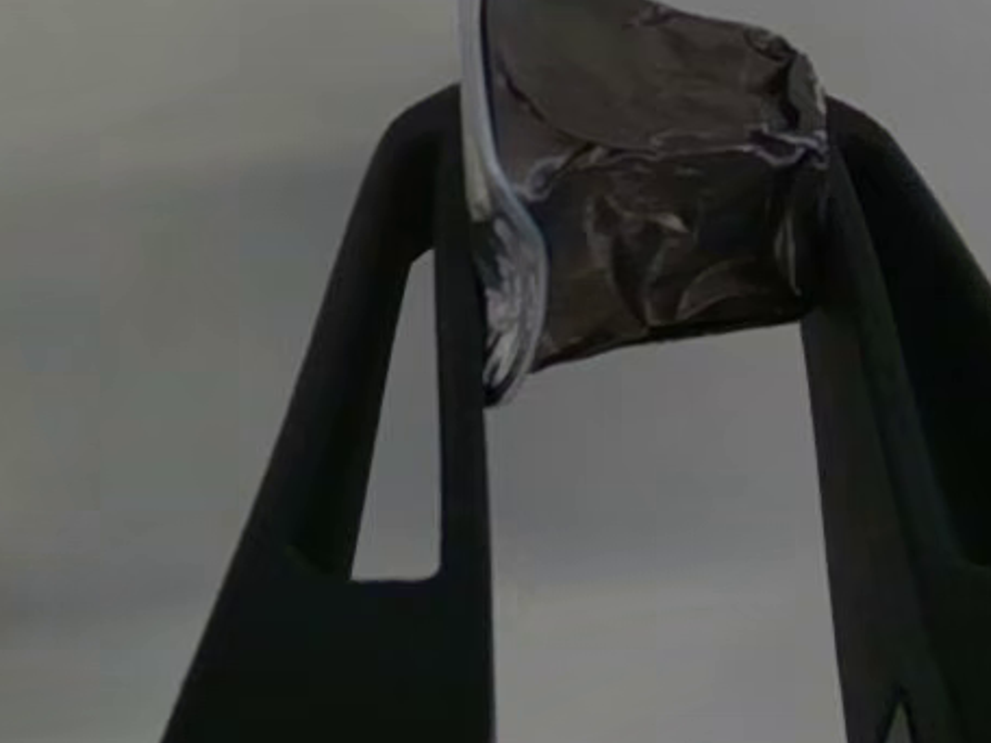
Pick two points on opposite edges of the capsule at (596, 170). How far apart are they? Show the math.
Physical size ≈ 2.6 cm
Endpoints: (467, 174), (826, 165)
Apparent size = √((826 - 467)² + (174 - 165)²) = 359 px
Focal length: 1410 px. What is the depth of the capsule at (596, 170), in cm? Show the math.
Depth = focal length × physical size / apparent size = 1410 × 2.6 / 359 = 10.2 cm
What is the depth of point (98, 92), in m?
0.15
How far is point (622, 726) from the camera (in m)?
0.19
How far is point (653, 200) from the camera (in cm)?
10.1
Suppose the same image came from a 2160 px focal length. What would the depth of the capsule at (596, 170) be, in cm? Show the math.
Depth = focal length × physical size / apparent size = 2160 × 2.6 / 359 = 15.6 cm
